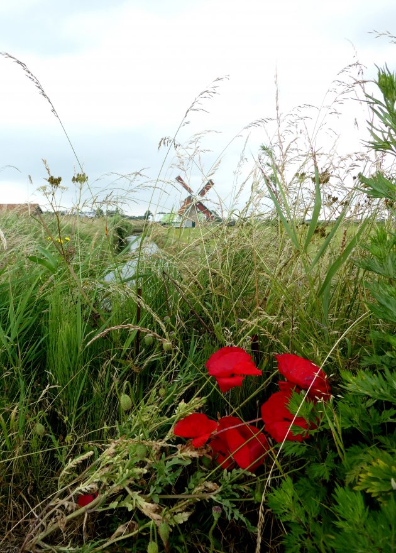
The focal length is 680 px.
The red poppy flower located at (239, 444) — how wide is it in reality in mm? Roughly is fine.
70 millimetres
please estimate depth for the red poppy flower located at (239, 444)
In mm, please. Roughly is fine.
854 millimetres
